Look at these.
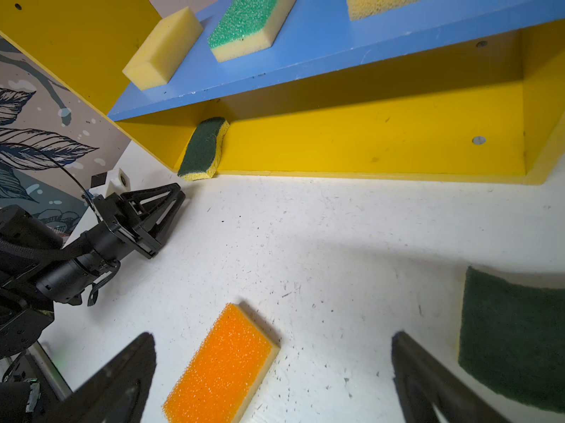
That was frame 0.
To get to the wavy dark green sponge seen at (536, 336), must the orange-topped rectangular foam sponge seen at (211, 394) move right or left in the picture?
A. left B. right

B

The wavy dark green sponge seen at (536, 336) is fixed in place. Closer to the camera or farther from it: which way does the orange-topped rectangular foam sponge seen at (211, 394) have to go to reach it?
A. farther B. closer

B

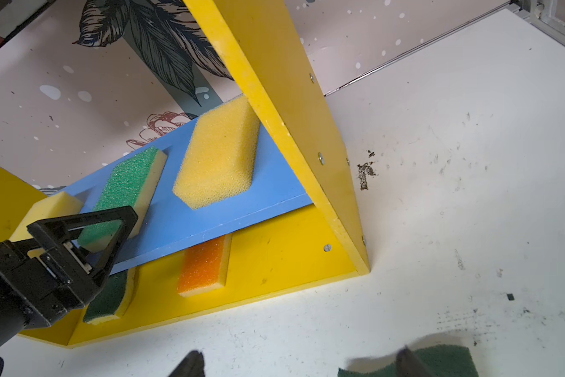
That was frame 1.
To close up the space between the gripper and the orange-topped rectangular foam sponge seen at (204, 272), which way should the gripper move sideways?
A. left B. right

A

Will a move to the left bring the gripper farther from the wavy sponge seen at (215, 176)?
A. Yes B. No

B

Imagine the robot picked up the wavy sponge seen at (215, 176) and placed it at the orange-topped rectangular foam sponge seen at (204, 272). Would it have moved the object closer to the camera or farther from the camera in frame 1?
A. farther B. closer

A

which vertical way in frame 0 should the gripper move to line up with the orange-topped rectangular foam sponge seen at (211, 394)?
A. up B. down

B

